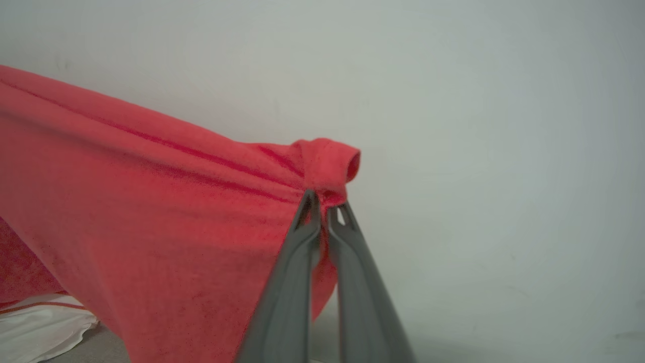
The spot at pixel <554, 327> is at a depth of 327 mm.
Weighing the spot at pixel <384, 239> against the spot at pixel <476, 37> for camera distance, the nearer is the spot at pixel <476, 37>.
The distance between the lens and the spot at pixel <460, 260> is 289 mm.
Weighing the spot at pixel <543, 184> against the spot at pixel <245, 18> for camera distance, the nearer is the spot at pixel <245, 18>.
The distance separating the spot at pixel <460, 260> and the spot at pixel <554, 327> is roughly 203 mm.
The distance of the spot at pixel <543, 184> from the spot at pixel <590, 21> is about 138 mm.
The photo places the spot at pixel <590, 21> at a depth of 165 mm.
